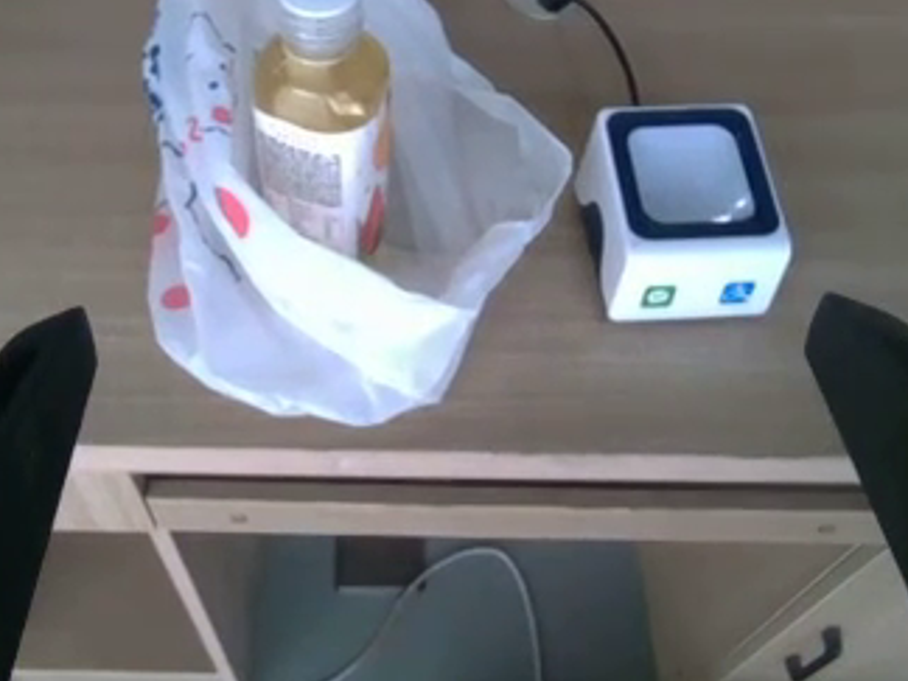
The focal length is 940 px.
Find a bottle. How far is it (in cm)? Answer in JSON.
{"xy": [320, 65], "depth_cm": 38.1}
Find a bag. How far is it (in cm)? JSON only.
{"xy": [315, 332], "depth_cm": 40.7}
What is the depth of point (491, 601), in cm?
105.2
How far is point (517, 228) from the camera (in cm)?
42.3
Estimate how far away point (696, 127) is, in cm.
47.4
